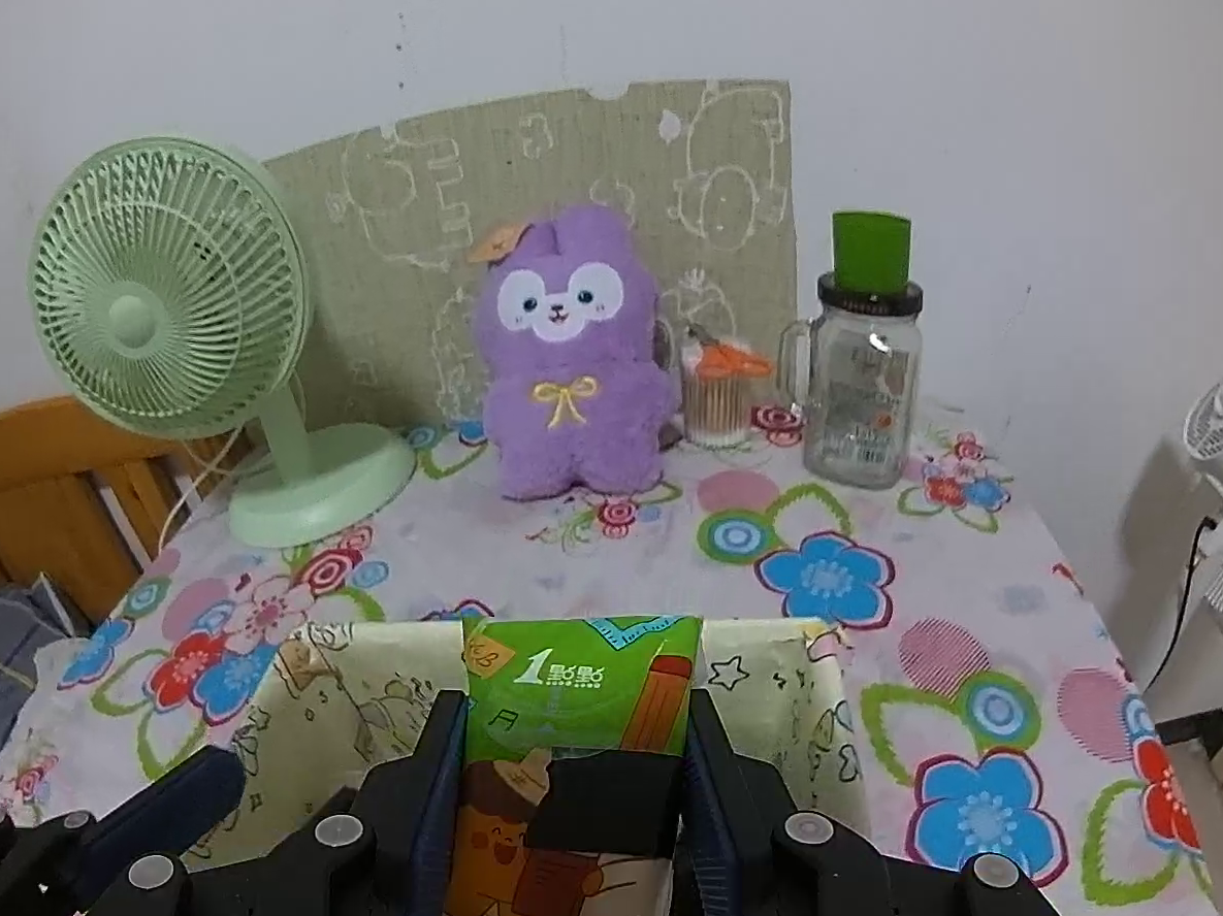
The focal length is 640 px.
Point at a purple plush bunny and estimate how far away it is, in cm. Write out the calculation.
Location: (579, 402)
Edge pixels: (486, 361), (651, 345)
Span in pixels = √((651 − 486)² + (361 − 345)²) = 166 px
Actual span ≈ 11.8 cm
Distance = focal length × actual span ÷ span in pixels = 640 × 11.8 ÷ 166 = 45.5 cm
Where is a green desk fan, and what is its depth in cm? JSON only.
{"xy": [172, 305], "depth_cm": 30.1}
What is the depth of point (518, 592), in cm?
38.3
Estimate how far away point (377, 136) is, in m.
0.427
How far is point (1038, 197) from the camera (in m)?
0.373
